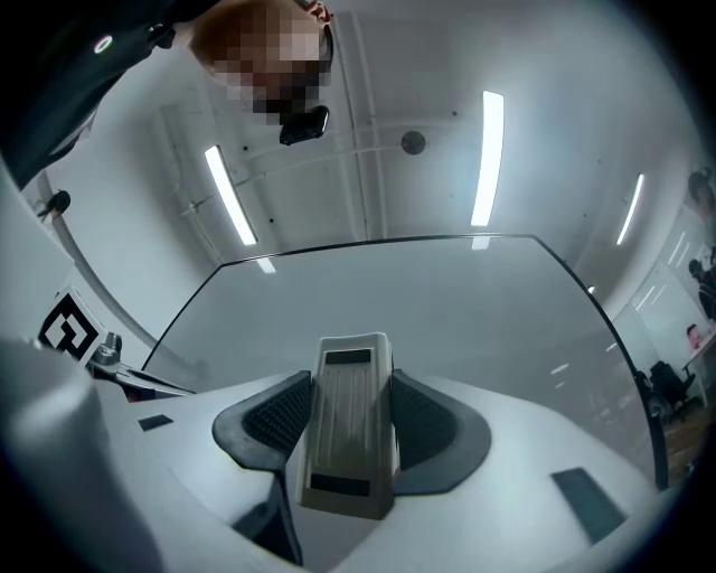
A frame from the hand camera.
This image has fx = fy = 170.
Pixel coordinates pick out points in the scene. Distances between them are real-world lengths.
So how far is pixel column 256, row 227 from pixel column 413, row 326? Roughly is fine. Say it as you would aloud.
nine feet
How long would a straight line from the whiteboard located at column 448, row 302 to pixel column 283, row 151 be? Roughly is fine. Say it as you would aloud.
eight feet
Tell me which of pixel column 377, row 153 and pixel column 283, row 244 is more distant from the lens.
pixel column 283, row 244
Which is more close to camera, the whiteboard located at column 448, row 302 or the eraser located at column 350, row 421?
the eraser
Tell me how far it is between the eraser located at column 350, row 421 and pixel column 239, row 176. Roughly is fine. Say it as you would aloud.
nine feet
